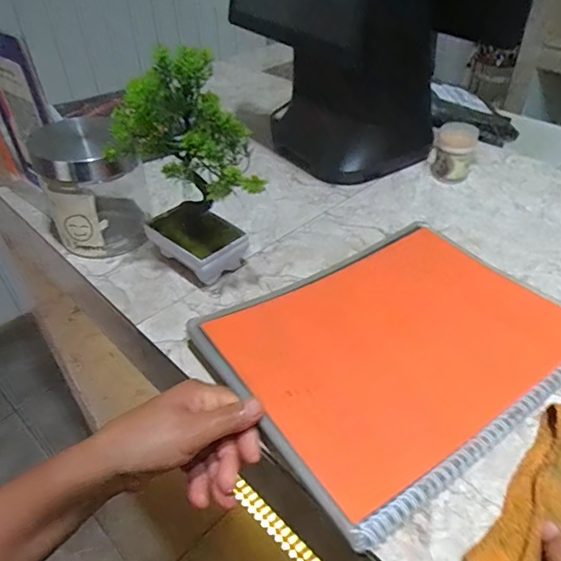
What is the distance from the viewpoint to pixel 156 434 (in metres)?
0.329

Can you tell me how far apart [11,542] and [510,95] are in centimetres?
266.0

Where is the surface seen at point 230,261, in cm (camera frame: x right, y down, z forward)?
(-5.5, -2.1, 52.0)

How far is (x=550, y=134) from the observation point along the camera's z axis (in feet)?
4.088

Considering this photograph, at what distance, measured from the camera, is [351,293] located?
0.480 meters

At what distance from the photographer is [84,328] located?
1062mm

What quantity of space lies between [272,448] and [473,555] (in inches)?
5.90

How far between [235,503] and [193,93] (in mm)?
1258

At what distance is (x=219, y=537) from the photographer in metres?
1.323

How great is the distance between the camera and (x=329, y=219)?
0.599m

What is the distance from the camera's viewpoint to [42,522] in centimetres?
32.3

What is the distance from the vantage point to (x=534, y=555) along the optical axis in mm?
293

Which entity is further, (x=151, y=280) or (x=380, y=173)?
(x=380, y=173)

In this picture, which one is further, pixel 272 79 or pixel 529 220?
pixel 272 79

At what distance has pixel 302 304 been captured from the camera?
458 mm

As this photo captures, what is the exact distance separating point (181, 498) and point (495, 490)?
3.901 feet

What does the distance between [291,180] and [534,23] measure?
219.0 centimetres

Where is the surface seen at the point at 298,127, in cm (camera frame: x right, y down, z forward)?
(2.6, -22.9, 71.1)

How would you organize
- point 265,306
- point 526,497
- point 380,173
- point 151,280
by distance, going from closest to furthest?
point 526,497
point 265,306
point 151,280
point 380,173

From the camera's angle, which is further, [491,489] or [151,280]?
[151,280]

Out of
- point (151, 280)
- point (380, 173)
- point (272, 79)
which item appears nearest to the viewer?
point (151, 280)

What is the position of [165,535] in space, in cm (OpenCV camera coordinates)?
(-32.6, 72.6, 135.0)
